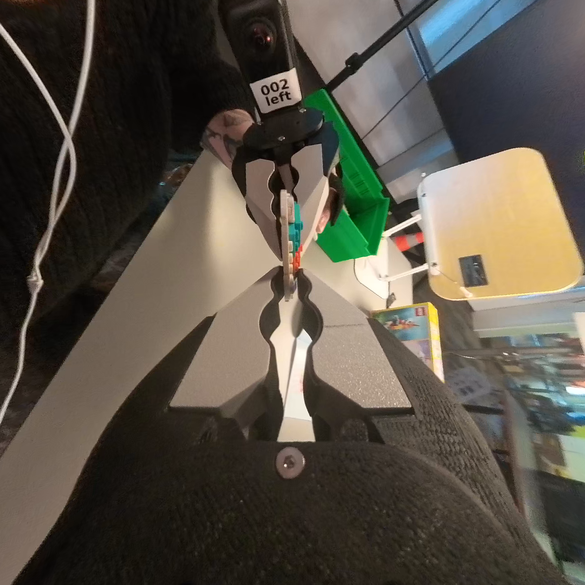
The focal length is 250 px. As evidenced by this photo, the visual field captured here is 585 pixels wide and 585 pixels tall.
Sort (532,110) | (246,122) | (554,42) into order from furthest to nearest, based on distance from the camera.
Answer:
(532,110) > (554,42) > (246,122)

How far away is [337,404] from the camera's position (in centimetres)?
6.7

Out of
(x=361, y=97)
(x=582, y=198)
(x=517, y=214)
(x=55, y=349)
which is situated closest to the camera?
(x=55, y=349)

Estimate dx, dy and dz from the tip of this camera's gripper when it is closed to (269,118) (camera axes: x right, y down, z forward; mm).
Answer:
(-21, -148, 75)

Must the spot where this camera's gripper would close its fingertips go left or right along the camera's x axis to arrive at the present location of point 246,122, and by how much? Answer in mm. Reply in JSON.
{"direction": "left", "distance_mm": 54}

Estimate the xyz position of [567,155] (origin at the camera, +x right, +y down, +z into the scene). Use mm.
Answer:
(1303, -647, 1162)

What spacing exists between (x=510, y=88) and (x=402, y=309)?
1.193 m

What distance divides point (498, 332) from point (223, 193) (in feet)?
18.924

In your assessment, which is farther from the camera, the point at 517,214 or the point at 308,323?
the point at 517,214

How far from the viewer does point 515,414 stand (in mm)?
1920

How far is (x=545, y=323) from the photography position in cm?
401.1

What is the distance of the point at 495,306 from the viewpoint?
15.020 feet

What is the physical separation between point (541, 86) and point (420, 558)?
5.349 ft

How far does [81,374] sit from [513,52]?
63.36 inches

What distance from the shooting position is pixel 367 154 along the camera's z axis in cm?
274.9

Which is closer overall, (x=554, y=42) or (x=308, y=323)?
(x=308, y=323)

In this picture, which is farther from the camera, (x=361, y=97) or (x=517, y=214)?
(x=361, y=97)

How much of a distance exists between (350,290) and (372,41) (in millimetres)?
2580

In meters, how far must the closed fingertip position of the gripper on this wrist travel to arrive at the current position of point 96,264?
0.205

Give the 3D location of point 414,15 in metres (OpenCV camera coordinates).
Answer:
(0.294, -0.665, 0.590)

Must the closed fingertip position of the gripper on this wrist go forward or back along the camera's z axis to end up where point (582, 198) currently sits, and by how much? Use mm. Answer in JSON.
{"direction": "forward", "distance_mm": 1144}

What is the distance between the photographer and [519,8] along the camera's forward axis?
1.730 meters

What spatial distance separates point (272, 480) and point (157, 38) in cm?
31.0

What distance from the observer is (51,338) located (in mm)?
229

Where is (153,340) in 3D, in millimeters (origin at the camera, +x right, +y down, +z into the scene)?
(-159, 54, 280)

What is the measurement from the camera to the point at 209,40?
11.73 inches

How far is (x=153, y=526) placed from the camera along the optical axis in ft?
0.138
